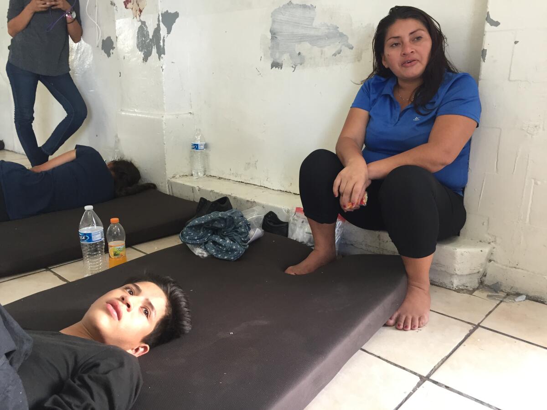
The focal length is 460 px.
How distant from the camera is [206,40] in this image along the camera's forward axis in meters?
2.82

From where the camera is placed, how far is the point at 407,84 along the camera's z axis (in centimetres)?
178

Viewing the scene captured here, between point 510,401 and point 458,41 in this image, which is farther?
point 458,41

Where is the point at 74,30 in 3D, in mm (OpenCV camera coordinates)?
(-1455, -1275, 3324)

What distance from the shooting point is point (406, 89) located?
70.6 inches

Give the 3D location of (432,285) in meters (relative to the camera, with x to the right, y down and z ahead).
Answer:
(0.66, 0.33, 1.88)

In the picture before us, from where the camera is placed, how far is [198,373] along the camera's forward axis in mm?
1142

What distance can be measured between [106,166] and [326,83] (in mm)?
1471

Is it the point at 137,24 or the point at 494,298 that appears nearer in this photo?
the point at 494,298

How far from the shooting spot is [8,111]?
486cm

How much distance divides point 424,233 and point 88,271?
4.69ft

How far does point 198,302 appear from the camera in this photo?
154 centimetres

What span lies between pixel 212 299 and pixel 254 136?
53.7 inches

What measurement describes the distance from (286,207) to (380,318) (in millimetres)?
991

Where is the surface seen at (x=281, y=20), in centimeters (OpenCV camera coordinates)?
(4, -97, 240)

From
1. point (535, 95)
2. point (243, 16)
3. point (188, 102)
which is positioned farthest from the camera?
point (188, 102)

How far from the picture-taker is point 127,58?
10.2 feet

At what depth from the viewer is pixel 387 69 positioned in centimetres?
186

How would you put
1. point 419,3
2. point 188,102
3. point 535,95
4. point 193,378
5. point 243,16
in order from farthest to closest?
point 188,102
point 243,16
point 419,3
point 535,95
point 193,378

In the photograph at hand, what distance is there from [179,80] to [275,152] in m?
0.87

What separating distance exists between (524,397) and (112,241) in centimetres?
168

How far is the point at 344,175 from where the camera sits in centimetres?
163

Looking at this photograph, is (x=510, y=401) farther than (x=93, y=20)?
No
